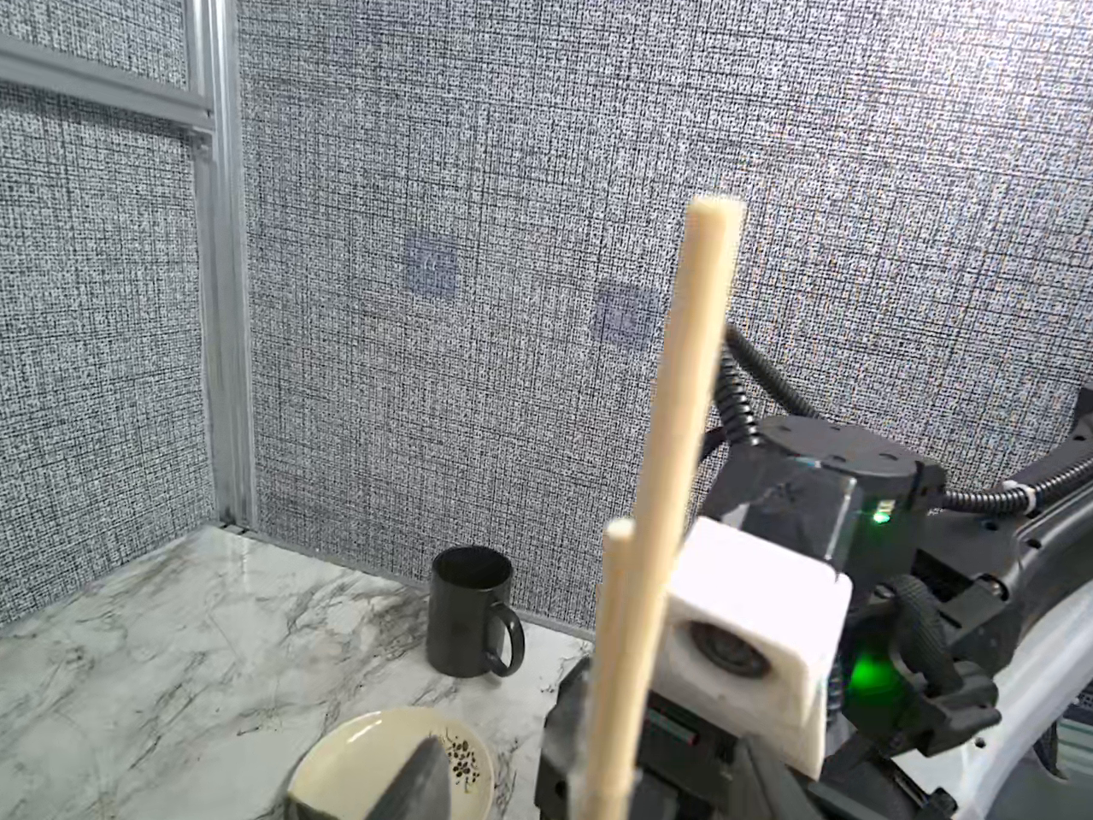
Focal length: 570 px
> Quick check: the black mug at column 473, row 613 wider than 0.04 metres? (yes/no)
yes
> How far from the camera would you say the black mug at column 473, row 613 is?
54.2 centimetres
